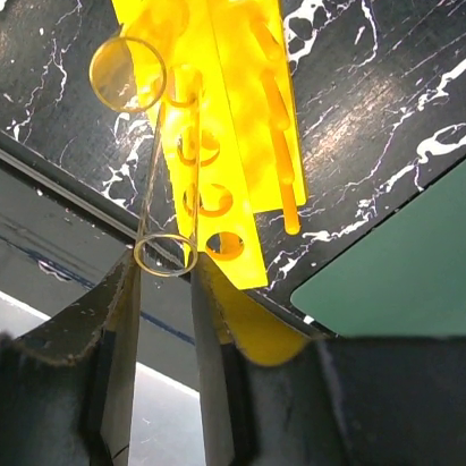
### For the next grasp on the yellow plastic rack near (x=252, y=69), shift left or shift right?
1: left
2: right
2

### By how much should the gripper move forward to bring its tips level with the yellow plastic rack near (x=252, y=69)?
1: 14.4 cm
2: 25.5 cm
1

